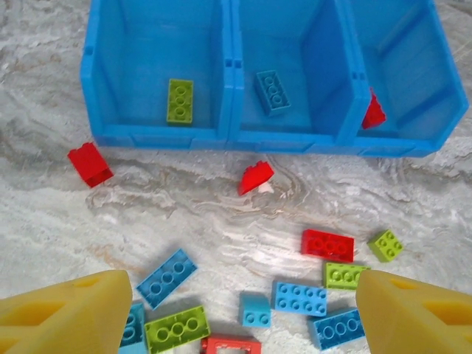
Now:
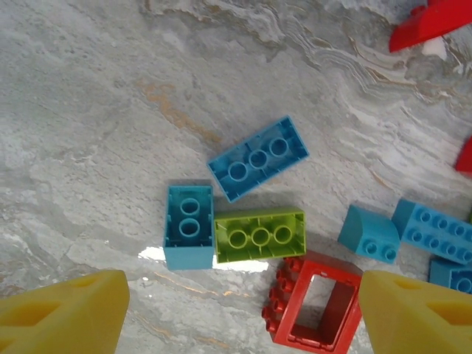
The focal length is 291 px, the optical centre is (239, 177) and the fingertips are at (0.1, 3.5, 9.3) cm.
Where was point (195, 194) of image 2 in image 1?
[132, 310]
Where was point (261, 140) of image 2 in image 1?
[167, 265]
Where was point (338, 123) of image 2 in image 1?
[218, 243]
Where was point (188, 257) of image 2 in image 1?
[127, 352]
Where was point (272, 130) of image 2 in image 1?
[174, 258]
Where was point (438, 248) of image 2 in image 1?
[300, 309]
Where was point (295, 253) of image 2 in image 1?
[203, 335]
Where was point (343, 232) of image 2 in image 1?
[239, 314]
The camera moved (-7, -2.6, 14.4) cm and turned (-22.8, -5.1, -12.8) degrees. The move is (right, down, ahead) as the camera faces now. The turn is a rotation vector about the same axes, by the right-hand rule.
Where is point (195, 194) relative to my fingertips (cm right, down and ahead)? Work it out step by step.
Match in image 1: (132, 310)
Lens distortion: small
Corrected for the turn = (132, 310) rotated by (22.8, 5.1, 12.8) degrees = (156, 164)
Parallax in x = 156 - 195 = -39 px
Pixels from centre = 156 - 239 = -83 px
Depth = (focal length · move right - pixels from centre · move ahead) / parallax = (291 · (-7) - (-83) · 14.4) / (-39) = (-2037 - (-1195.2)) / (-39) = -841.8 / (-39) = 21.6 cm
Right of the camera = (x - centre x) · depth / focal length = (195 - 239) · 21.6 / 291 = -3.3 cm
Down from the camera = (y - centre y) · depth / focal length = (194 - 177) · 21.6 / 291 = 1.3 cm
From the fingertips = (right, down, depth) - fingertips = (-3.3, 1.3, 21.6) - (0.1, 3.5, 9.3) = (-3.4, -2.2, 12.3) cm
Would the fingertips close on that exact spot? no
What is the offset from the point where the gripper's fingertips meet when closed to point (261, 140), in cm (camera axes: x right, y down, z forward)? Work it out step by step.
Match in image 1: (167, 265)
Lens distortion: small
Corrected for the turn = (167, 265) rotated by (22.8, 5.1, 12.8) degrees = (192, 133)
Parallax in x = 192 - 261 = -69 px
Pixels from centre = 192 - 239 = -47 px
Depth = (focal length · move right - pixels from centre · move ahead) / parallax = (291 · (-7) - (-47) · 14.4) / (-69) = (-2037 - (-676.8)) / (-69) = -1360.2 / (-69) = 19.7 cm
Right of the camera = (x - centre x) · depth / focal length = (261 - 239) · 19.7 / 291 = 1.5 cm
Down from the camera = (y - centre y) · depth / focal length = (140 - 177) · 19.7 / 291 = -2.5 cm
From the fingertips = (right, down, depth) - fingertips = (1.5, -2.5, 19.7) - (0.1, 3.5, 9.3) = (1.4, -6.0, 10.4) cm
Would the fingertips close on that exact spot? no
